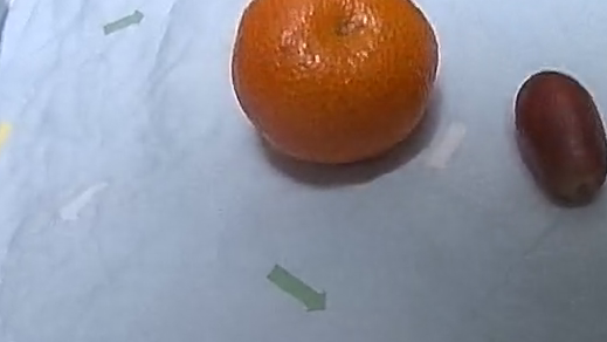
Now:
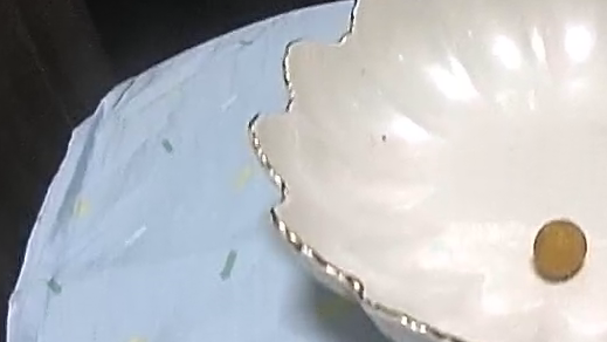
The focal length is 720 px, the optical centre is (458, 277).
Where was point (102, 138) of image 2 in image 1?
out of view
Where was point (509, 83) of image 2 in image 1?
out of view
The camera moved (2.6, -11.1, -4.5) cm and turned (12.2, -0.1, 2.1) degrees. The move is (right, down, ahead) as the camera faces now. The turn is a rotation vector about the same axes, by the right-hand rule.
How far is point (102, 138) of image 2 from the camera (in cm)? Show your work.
Same point in image 1: out of view, so can't triangulate
Estimated depth ≈ 40.3 cm
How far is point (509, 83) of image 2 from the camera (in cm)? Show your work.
Same point in image 1: out of view, so can't triangulate
Estimated depth ≈ 37.9 cm
